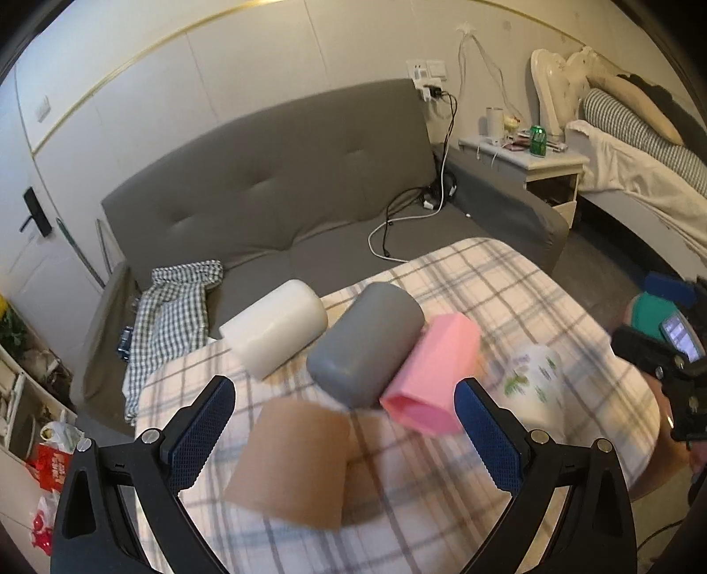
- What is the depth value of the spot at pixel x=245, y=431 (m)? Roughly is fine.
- 0.24 m, roughly.
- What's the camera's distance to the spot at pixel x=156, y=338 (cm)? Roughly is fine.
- Roughly 61 cm from the viewpoint.
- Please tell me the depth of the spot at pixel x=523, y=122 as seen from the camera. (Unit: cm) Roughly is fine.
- The camera is 90 cm from the spot at pixel x=523, y=122.
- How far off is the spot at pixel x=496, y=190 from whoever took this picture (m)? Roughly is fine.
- Depth: 0.62 m.
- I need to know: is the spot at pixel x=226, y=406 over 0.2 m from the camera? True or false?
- false
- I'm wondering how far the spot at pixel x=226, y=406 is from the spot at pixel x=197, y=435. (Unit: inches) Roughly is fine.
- 1 in or so.
